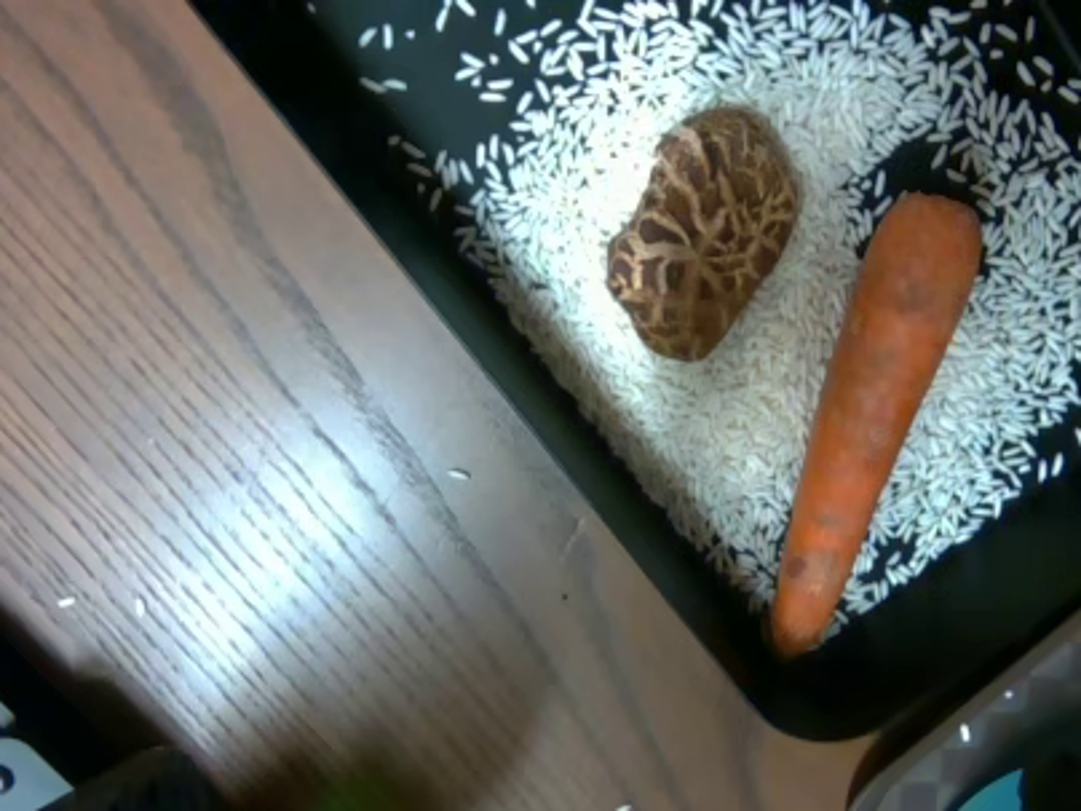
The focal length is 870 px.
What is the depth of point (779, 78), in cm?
23.6
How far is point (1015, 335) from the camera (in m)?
0.252
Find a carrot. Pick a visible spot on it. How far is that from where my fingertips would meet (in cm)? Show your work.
Where the fingertips would meet: at (608, 791), depth ≈ 9.5 cm
Carrot: at (921, 258), depth ≈ 22.1 cm
Forward = object depth − fingertip depth = 22.1 − 9.5 = 12.6 cm
Right of the fingertips ≈ 7.8 cm
Down from the fingertips ≈ -9.1 cm
Straight-line distance = √(forward² + right² + down²) = √(12.6² + 7.8² + (-9.1)²) = 17.4 cm
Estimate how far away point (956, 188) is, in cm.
24.3
